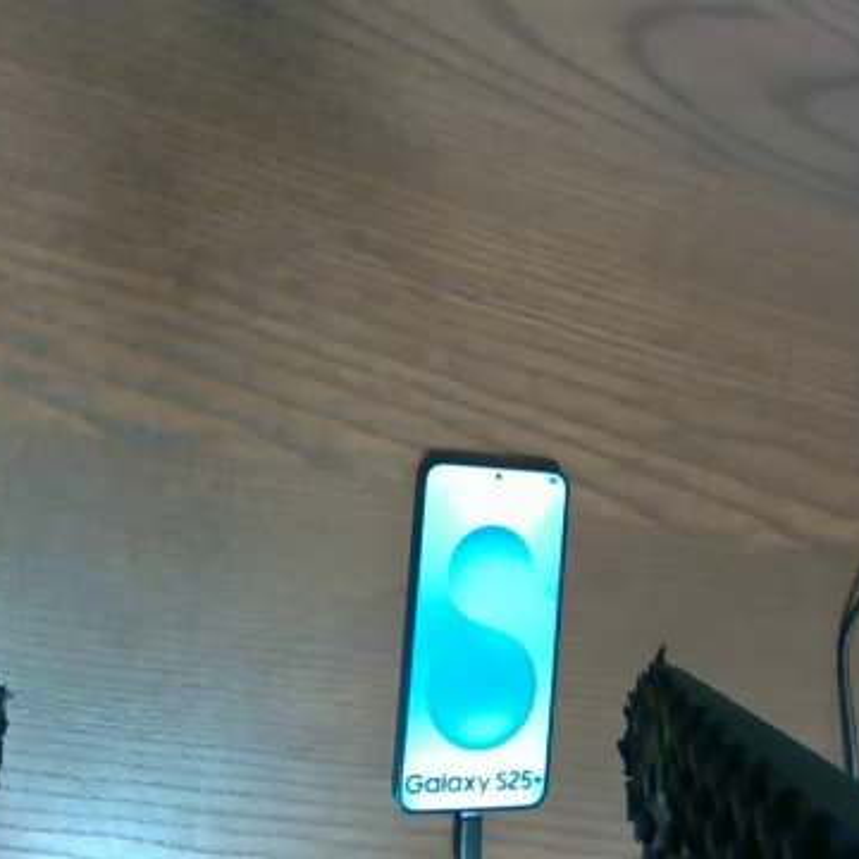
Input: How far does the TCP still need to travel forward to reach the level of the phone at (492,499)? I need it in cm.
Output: 23.4
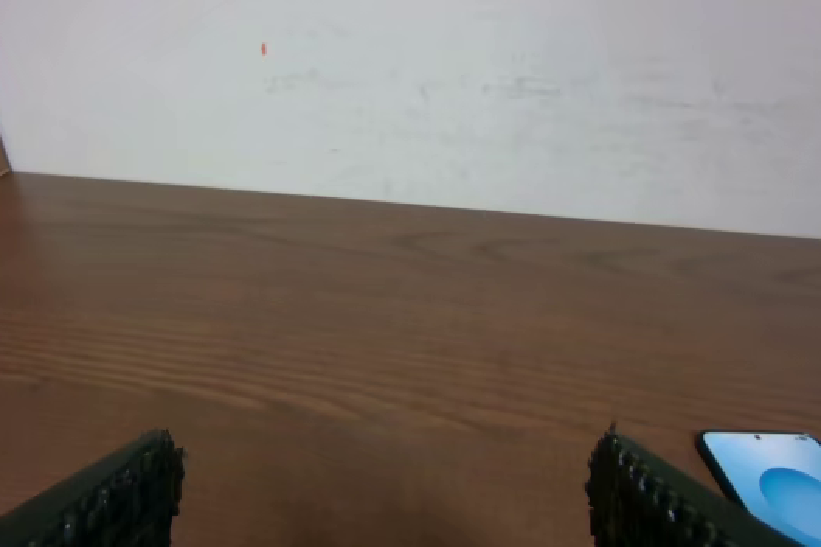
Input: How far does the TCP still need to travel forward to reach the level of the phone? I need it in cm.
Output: 14.0
